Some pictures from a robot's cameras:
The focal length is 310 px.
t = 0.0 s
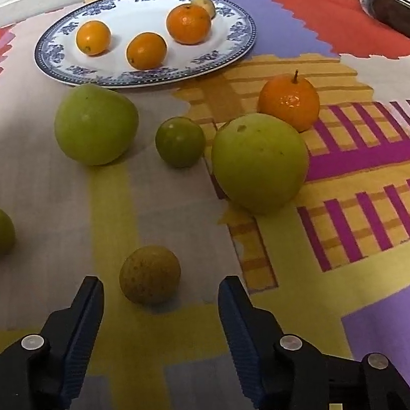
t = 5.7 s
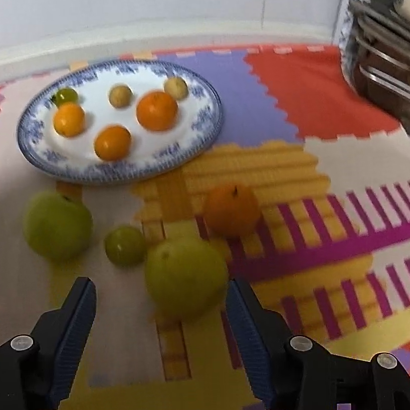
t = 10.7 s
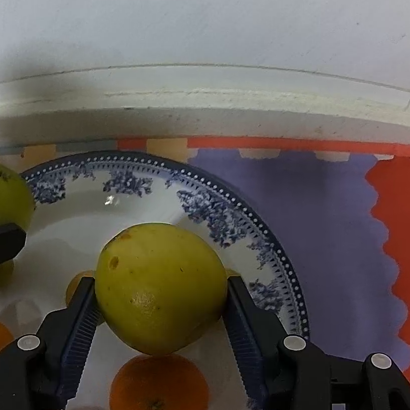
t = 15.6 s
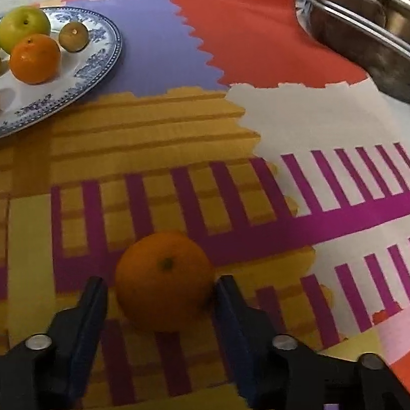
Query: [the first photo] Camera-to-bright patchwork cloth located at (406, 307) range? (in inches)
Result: It's 4.7 inches away.
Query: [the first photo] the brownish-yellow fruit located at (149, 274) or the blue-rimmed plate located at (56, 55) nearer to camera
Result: Looks like the brownish-yellow fruit.
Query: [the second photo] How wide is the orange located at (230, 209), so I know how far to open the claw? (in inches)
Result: roughly 1.7 inches
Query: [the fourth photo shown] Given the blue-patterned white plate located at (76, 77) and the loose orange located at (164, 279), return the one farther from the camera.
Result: The blue-patterned white plate is further away.
